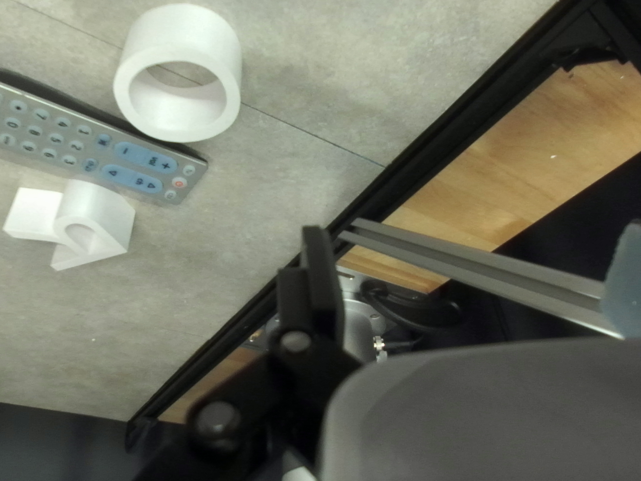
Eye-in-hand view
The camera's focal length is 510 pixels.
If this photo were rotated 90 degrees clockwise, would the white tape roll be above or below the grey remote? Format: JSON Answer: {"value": "below"}
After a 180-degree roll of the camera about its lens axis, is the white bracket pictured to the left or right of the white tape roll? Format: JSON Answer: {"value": "right"}
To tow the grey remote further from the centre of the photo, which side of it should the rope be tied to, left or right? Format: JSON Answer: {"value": "left"}
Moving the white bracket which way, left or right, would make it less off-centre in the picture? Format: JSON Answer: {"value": "right"}
